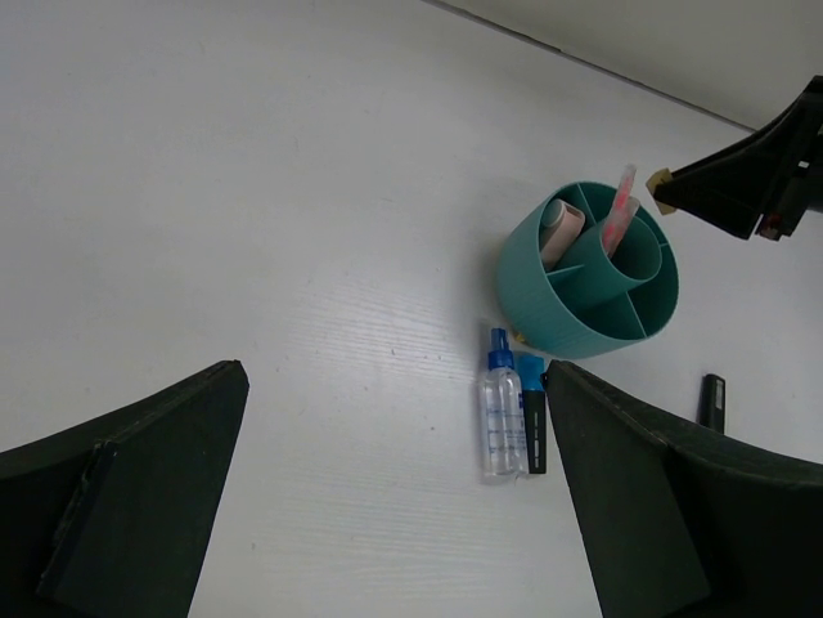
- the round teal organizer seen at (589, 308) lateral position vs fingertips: right by 0.164 m
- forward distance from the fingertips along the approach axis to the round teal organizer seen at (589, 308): 0.209 m
